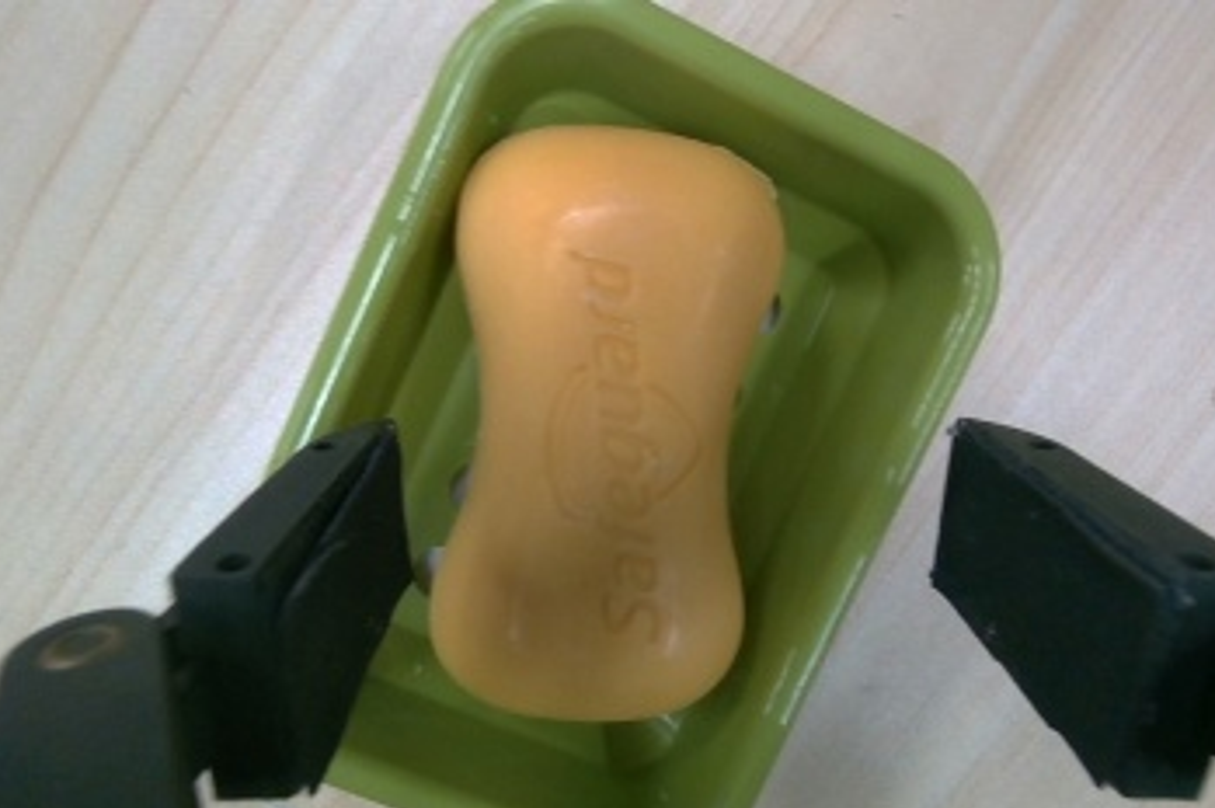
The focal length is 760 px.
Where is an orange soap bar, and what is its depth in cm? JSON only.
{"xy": [610, 419], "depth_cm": 10.6}
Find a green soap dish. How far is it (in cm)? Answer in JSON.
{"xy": [886, 350], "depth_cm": 12.8}
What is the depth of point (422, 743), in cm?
12.8
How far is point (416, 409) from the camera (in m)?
0.133
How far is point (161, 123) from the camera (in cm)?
13.8
